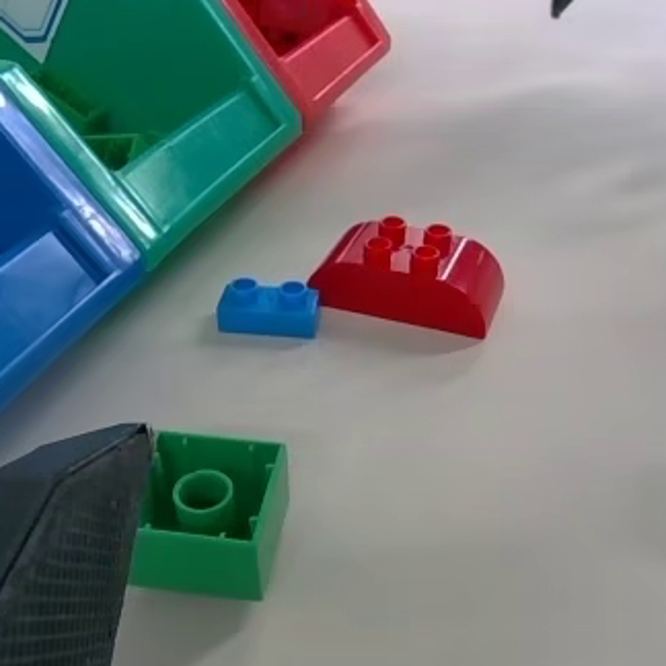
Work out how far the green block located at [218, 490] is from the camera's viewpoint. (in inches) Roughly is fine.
~7 in
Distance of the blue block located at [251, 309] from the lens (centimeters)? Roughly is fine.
~25 cm
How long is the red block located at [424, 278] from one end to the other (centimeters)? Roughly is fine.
~6 cm
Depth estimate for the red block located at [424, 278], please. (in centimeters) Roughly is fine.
~25 cm
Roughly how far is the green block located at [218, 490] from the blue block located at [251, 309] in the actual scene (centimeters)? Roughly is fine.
~9 cm
